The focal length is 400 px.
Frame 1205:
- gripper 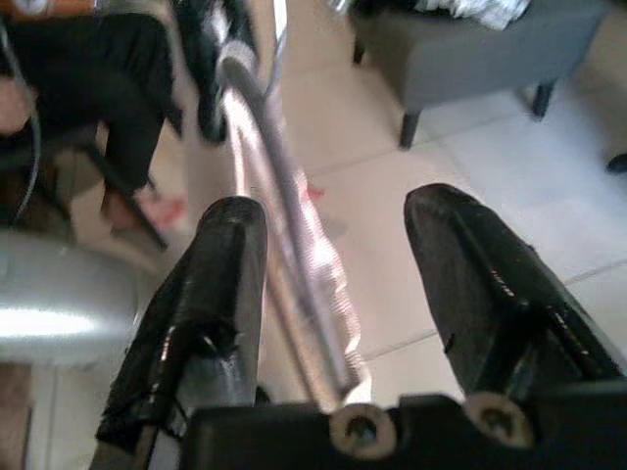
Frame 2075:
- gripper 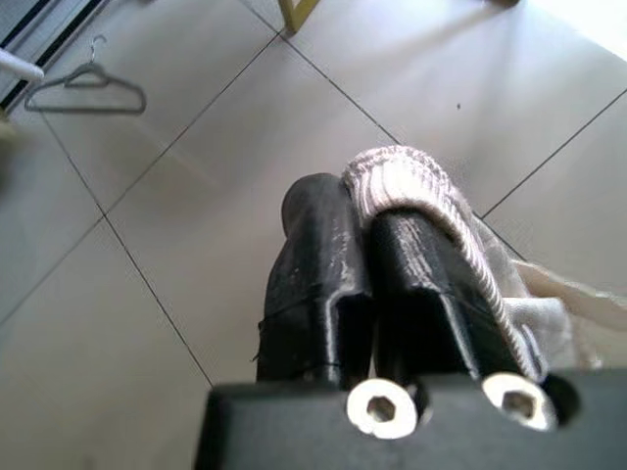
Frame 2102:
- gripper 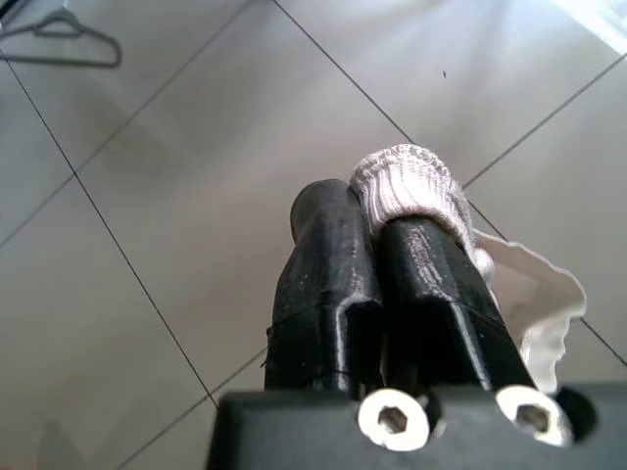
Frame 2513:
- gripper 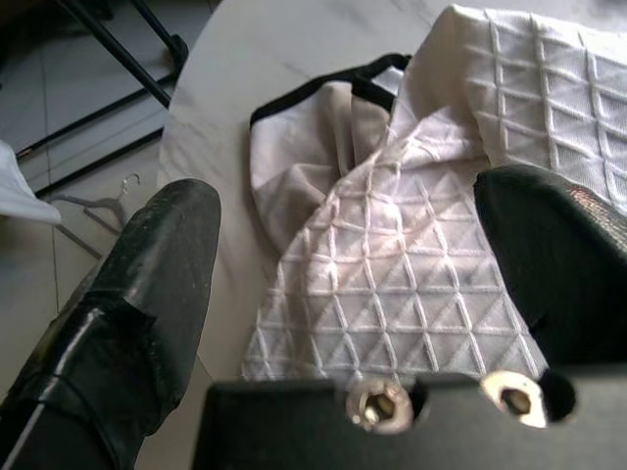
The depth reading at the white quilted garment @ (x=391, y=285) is 15.8 cm.
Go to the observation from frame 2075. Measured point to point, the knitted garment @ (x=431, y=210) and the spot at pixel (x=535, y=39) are 80.5 cm apart.
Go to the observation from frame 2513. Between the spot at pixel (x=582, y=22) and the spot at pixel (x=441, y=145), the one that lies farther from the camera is the spot at pixel (x=582, y=22).
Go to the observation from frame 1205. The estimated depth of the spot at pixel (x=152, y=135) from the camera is 90.1 cm.
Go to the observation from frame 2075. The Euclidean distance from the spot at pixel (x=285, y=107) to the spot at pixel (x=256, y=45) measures 17.5 cm.
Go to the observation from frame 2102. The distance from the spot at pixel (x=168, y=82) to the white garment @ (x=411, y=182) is 88.3 cm.
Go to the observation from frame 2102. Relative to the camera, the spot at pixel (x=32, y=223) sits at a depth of 87.9 cm.
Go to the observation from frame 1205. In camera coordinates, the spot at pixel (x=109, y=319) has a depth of 29.8 cm.
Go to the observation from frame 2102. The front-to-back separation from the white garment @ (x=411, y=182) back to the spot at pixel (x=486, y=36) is 60.6 cm.
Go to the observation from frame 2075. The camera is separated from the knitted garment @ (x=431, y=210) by 7.0 cm.
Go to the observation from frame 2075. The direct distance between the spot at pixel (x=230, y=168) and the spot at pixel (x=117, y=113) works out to 36.7 cm.
